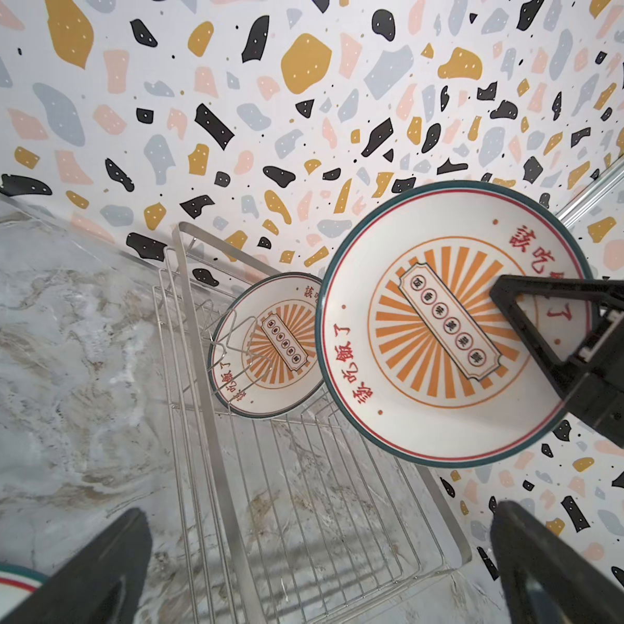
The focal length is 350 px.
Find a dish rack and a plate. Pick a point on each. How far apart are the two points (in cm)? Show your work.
Dish rack: pixel (317, 534), depth ≈ 39.7 cm
Plate: pixel (435, 380), depth ≈ 23.6 cm
Difference in the image plane ≈ 20.4 cm
Depth difference = 39.7 - 23.6 = 16.1 cm
Total distance = sqrt(difference in the image plane^2 + depth difference^2) = sqrt(20.4^2 + 16.1^2) = 26.0 cm
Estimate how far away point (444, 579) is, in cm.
50.4
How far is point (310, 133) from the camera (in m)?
0.49
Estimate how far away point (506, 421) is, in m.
0.21
